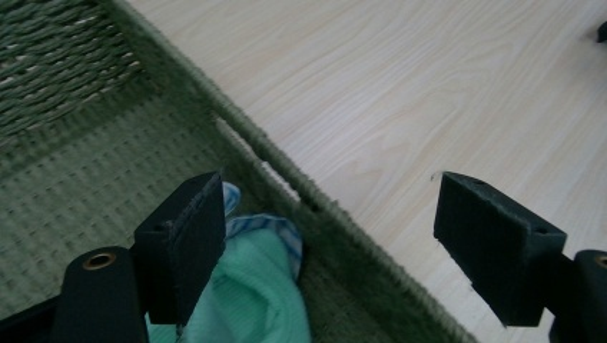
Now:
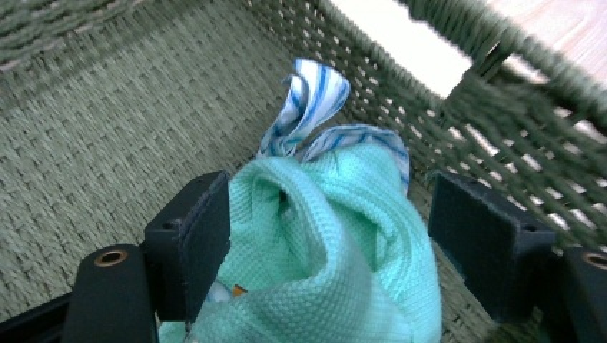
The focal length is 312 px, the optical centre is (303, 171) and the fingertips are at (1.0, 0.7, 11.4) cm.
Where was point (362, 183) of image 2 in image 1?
[254, 266]
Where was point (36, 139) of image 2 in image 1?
out of view
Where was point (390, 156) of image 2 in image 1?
[281, 240]
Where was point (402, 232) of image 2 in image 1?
[285, 306]
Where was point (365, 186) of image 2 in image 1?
[257, 268]
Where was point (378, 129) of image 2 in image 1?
[273, 217]
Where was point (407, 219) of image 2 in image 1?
[287, 295]
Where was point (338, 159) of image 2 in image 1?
[237, 245]
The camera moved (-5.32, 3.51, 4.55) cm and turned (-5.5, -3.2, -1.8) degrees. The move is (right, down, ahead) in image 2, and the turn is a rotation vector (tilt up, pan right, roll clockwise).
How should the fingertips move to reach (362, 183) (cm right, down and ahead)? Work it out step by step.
In image 1: (254, 266)
Lens distortion: small
Corrected for the turn = (254, 266) rotated by (5.5, 3.2, 1.8) degrees = (270, 232)
Disparity in x = 270 - 362 = -92 px
Pixels from centre = 270 - 303 = -33 px
Depth = (focal length * move right - pixels from centre * move ahead) / disparity = (312 * (-5.32) - (-33) * 4.55) / (-92) = (-1659.84 - (-150.15)) / (-92) = -1509.69 / (-92) = 16.4 cm
Right of the camera = (x - centre x) * depth / focal length = (362 - 303) * 16.4 / 312 = 3.1 cm
Down from the camera = (y - centre y) * depth / focal length = (183 - 171) * 16.4 / 312 = 0.6 cm
Offset = (right, down, depth) - fingertips = (3.1, 0.6, 16.4) - (1.0, 0.7, 11.4) = (2.1, -0.1, 5.0) cm
If I closed now, would that point be between the fingertips? no
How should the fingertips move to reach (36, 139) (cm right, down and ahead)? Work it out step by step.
In image 1: out of view, so can't triangulate
Depth ≈ 20.7 cm
Right of the camera ≈ -18.0 cm
Down from the camera ≈ -2.2 cm
Offset = (right, down, depth) - fingertips = (-18.0, -2.2, 20.7) - (1.0, 0.7, 11.4) = (-19.0, -2.9, 9.3) cm
If I closed now, would that point be between the fingertips? no
